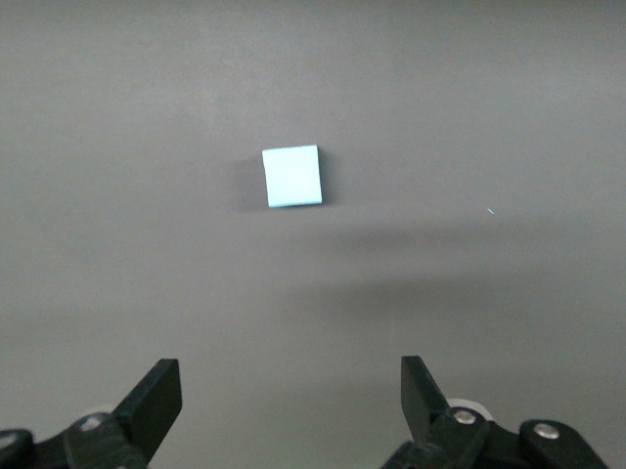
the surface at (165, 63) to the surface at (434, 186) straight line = 34.7 centimetres
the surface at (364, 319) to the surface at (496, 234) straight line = 20.1 centimetres
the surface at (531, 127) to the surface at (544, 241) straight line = 14.5 centimetres
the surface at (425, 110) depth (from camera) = 44.6 centimetres
